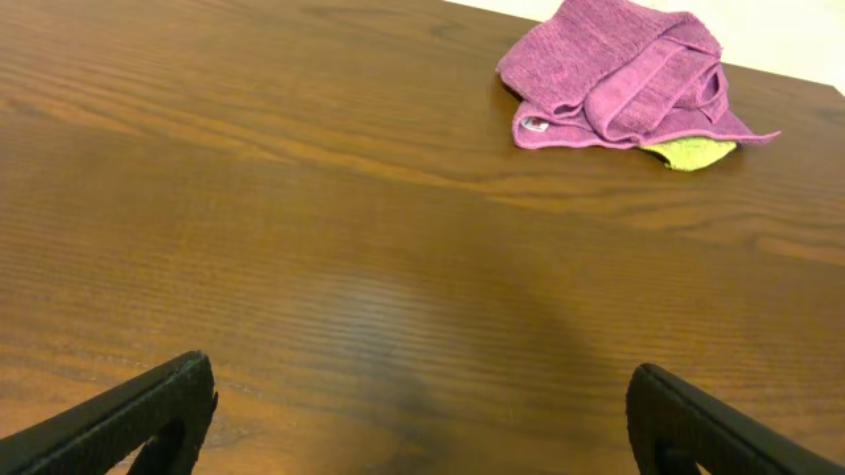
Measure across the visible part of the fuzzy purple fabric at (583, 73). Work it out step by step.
Physical span ≈ 21.2 cm
Edge pixels: (499, 73), (722, 73)
Apparent span = 722 − 499 = 223 px
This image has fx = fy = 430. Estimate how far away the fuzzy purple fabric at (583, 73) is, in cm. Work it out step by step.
Distance from the camera = focal length × physical span / apparent span = 430 × 21.2 / 223 = 40.9 cm
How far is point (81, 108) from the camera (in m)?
0.31
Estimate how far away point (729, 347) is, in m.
0.27
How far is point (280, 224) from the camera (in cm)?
27.3
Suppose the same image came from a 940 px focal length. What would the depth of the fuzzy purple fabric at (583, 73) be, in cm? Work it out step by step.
Distance from the camera = focal length × physical span / apparent span = 940 × 21.2 / 223 = 89.4 cm
